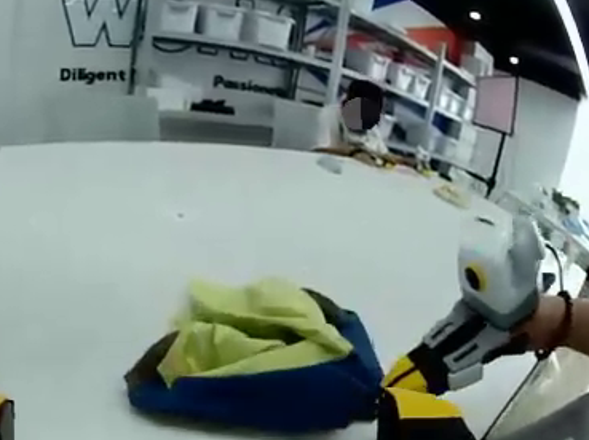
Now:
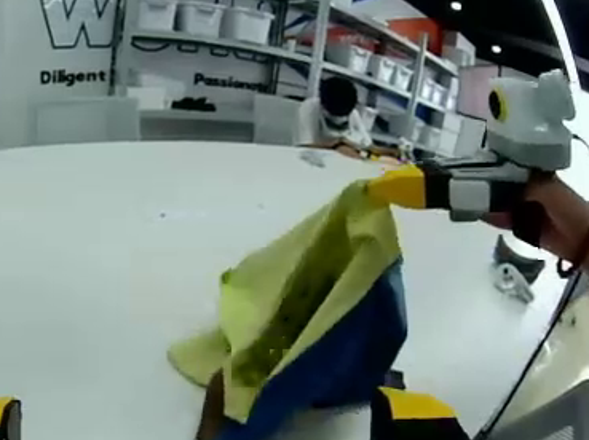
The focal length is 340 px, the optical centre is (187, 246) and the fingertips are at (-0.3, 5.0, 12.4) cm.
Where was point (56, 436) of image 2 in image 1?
[52, 430]
